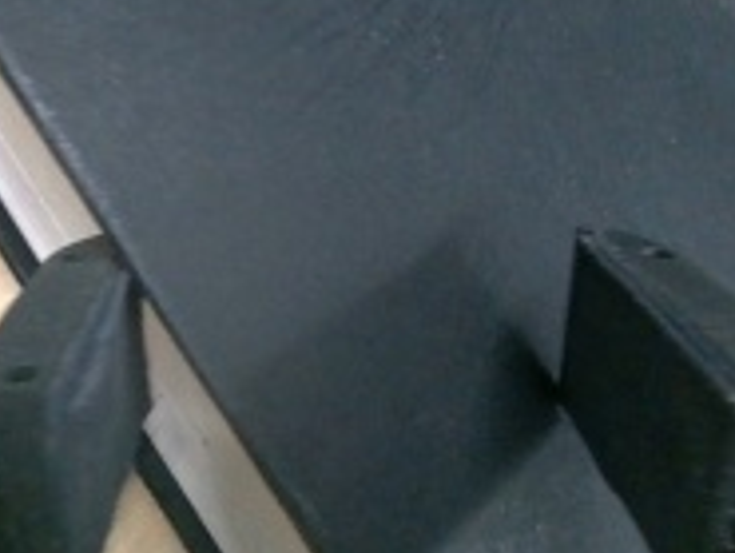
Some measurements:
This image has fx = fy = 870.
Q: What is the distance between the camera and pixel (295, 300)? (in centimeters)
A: 9.2 cm
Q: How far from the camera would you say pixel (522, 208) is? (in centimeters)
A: 11.4 cm
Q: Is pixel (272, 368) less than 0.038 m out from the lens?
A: no
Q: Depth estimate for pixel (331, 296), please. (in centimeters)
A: 9.4 cm
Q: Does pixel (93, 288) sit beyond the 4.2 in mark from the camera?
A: no
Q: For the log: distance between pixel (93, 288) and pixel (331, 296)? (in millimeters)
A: 26 mm
